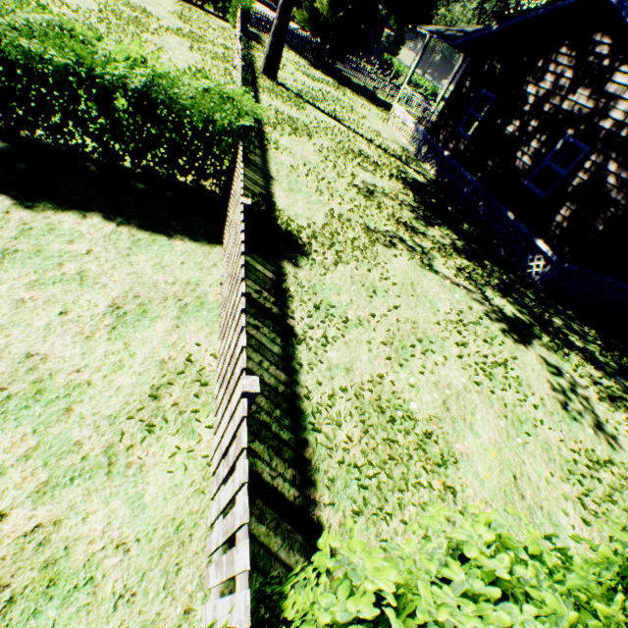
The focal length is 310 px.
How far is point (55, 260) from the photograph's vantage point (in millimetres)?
3875

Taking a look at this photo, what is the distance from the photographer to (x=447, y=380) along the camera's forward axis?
207 inches

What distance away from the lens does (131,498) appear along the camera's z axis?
8.63 feet

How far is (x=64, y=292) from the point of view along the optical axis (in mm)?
3633

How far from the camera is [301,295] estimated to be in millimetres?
5246

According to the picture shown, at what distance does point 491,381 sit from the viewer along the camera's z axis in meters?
5.68

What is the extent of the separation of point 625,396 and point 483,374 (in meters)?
4.54

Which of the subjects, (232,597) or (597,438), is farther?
(597,438)

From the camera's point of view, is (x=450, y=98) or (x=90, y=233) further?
(x=450, y=98)

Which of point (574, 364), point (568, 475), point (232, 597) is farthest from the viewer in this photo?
point (574, 364)

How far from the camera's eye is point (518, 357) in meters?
6.65

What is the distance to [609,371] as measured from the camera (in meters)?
7.95

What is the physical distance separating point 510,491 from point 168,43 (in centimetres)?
1756

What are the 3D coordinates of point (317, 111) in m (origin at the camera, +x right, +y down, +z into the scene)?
(0.16, -9.38, 14.54)

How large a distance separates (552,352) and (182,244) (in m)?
8.35

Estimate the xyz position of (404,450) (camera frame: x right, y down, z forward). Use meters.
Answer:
(1.15, 1.74, 3.99)

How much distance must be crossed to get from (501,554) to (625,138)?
11.5 m

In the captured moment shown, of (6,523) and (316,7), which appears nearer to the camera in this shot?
(6,523)

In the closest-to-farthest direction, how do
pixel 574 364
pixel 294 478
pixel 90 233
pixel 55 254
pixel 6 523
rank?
pixel 6 523 → pixel 294 478 → pixel 55 254 → pixel 90 233 → pixel 574 364

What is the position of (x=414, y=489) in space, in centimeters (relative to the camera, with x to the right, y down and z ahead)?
(118, 206, 369)

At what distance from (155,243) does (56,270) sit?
4.27 ft

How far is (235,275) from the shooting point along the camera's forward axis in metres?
3.25

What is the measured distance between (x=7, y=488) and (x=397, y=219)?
362 inches
